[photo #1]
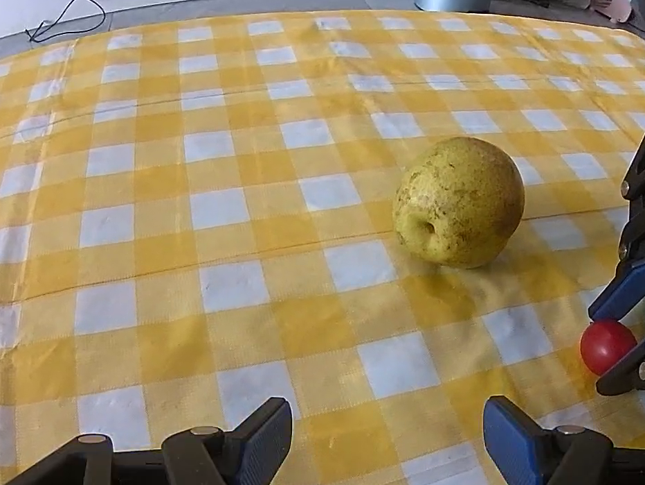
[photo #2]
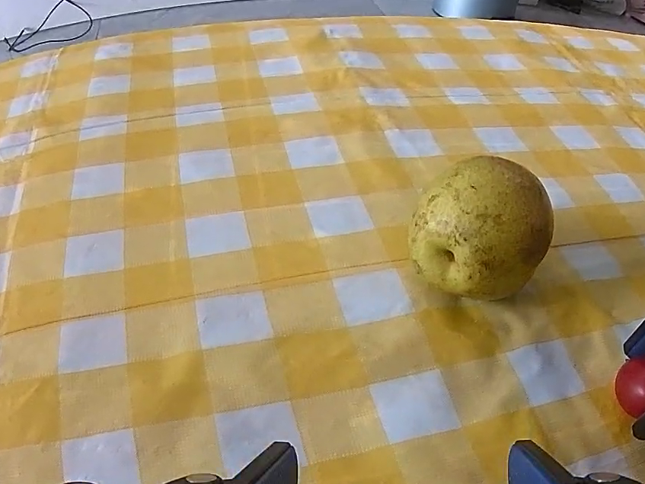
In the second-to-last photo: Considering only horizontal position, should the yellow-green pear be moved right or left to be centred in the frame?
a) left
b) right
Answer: a)
